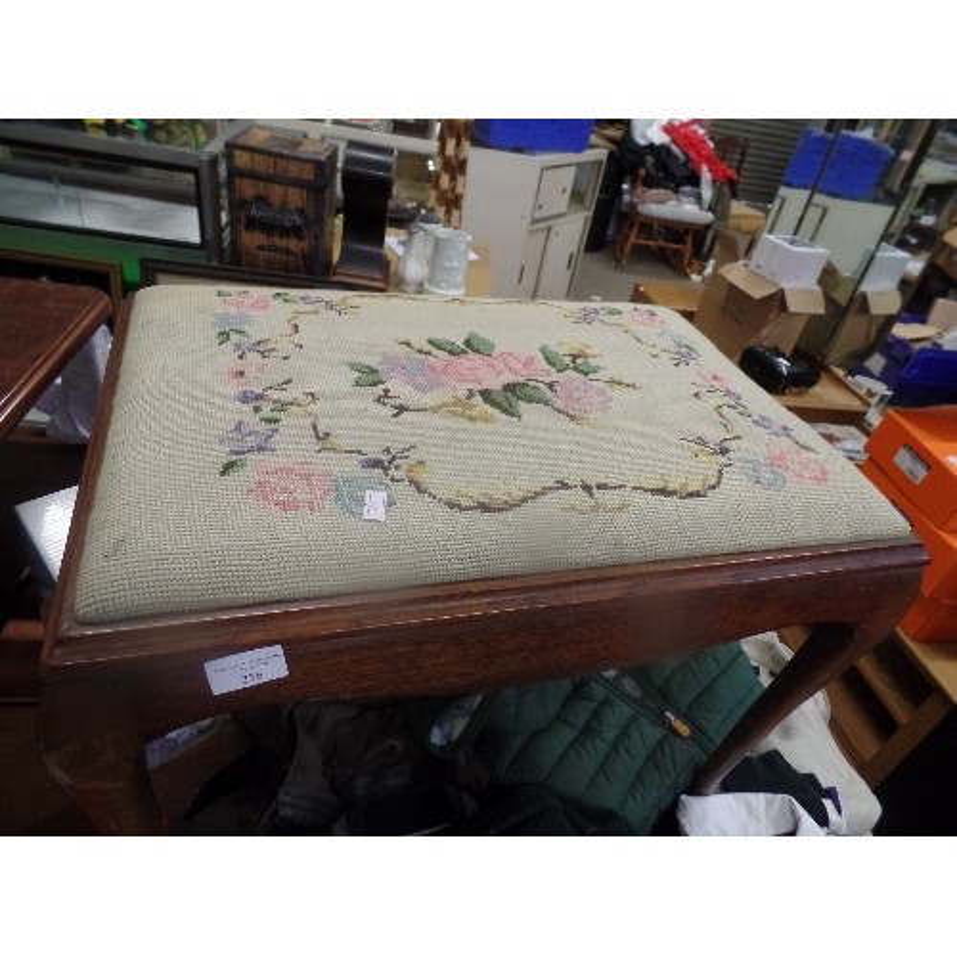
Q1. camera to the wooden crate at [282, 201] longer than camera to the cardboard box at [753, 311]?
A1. No

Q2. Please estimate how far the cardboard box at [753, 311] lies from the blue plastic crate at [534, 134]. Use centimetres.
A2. Roughly 121.1 centimetres.

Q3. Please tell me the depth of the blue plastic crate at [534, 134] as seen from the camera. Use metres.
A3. Around 3.301 metres.

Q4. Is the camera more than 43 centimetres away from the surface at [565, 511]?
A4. Yes

